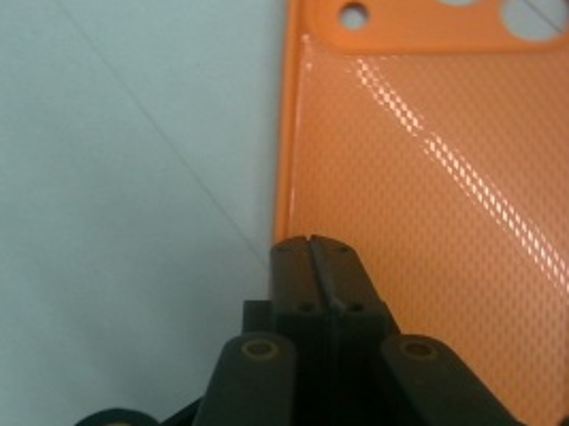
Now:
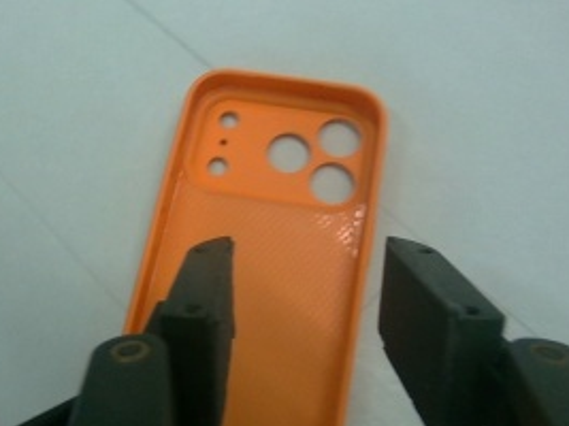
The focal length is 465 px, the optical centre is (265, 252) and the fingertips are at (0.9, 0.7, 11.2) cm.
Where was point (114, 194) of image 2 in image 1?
[214, 49]
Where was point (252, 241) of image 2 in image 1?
[427, 115]
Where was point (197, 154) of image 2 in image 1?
[320, 2]
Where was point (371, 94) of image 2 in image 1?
out of view
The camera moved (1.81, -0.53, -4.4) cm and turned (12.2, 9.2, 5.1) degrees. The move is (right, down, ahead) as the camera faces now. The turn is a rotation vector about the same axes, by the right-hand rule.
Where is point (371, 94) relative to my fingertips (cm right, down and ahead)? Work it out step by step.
In image 1: out of view, so can't triangulate
Depth by eye ≈ 17.7 cm
Right of the camera = (x - centre x) * depth / focal length = (371 - 265) * 17.7 / 465 = 4.0 cm
Down from the camera = (y - centre y) * depth / focal length = (94 - 252) * 17.7 / 465 = -6.0 cm
From the fingertips = (right, down, depth) - fingertips = (4.0, -6.0, 17.7) - (0.9, 0.7, 11.2) = (3.1, -6.7, 6.5) cm
Between the fingers? no
